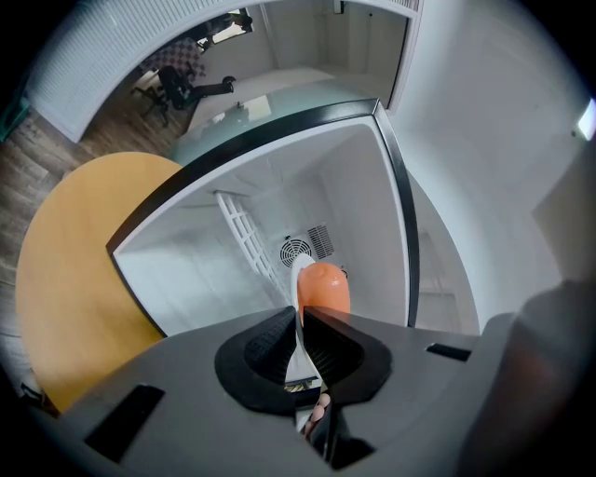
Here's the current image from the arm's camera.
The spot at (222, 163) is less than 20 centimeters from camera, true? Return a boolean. True
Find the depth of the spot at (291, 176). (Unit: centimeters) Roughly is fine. 27 centimeters.
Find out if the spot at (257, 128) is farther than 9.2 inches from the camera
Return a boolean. False
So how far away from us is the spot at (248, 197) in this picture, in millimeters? 292 millimeters.
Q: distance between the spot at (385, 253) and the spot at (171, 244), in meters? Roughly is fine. 0.42 meters.
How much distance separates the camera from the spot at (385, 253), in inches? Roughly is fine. 8 inches.
